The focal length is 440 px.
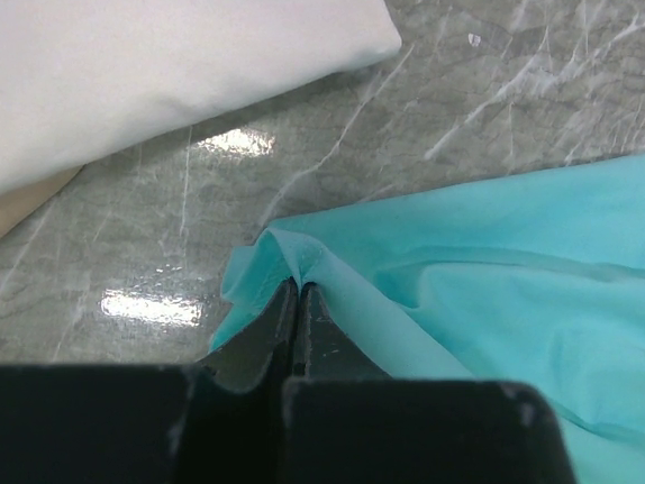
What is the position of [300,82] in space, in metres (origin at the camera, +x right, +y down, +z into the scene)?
(-0.009, -0.065, 0.180)

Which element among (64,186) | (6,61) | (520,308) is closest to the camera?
(6,61)

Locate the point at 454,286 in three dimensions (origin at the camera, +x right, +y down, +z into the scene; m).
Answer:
(0.070, 0.024, 0.234)

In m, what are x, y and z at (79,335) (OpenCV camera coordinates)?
(-0.121, 0.047, 0.217)

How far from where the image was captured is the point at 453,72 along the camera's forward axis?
230 mm

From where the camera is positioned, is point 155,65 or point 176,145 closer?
point 155,65

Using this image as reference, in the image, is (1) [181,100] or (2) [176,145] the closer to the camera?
(1) [181,100]

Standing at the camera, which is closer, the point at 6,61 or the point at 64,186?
the point at 6,61

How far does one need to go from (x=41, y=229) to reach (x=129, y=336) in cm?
6.7

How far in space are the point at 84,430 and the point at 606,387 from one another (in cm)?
29.3

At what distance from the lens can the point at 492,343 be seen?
0.798 feet

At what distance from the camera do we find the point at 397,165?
23.2cm

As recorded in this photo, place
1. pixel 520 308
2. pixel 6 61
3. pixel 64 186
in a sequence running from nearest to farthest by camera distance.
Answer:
1. pixel 6 61
2. pixel 64 186
3. pixel 520 308

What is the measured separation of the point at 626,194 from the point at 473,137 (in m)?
0.094

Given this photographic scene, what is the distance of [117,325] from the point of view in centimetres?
22.0

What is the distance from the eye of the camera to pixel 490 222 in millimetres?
236

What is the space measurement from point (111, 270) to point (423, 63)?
0.189 m

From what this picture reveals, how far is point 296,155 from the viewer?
0.729 ft

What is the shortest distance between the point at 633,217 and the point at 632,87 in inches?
2.93

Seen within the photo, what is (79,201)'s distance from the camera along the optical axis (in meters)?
0.209

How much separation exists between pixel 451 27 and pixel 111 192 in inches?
7.49

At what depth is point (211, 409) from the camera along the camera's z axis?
4.1 centimetres

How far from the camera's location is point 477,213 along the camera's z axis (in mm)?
234
